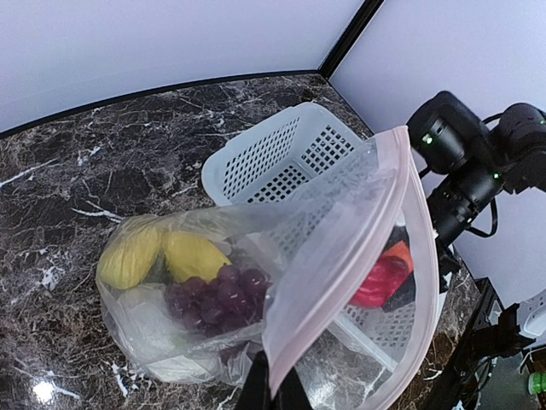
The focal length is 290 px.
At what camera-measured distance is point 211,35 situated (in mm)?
462

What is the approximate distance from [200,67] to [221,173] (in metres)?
0.310

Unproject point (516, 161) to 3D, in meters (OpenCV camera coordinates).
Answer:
(0.229, -0.041, 0.196)

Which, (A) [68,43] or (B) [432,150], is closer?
(B) [432,150]

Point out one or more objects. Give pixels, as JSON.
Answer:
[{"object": "purple grapes", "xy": [217, 295]}, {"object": "white cauliflower", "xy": [158, 328]}]

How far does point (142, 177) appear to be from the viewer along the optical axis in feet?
1.261

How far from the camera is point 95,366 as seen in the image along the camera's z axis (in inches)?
9.82

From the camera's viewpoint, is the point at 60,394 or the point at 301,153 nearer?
the point at 60,394

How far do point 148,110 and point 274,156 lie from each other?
0.225 metres

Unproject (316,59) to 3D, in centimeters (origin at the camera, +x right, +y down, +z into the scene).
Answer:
(13.7, -39.8, 72.0)

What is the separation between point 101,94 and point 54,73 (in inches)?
4.01

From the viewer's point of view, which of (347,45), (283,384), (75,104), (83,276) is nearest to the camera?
(283,384)

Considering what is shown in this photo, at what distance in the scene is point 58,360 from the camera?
0.235 meters

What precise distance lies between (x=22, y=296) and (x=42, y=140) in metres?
0.231

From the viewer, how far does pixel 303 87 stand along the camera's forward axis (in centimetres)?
65.4

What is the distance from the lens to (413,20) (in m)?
0.540

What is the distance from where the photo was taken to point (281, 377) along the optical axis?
7.3 centimetres

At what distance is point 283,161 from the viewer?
481 millimetres
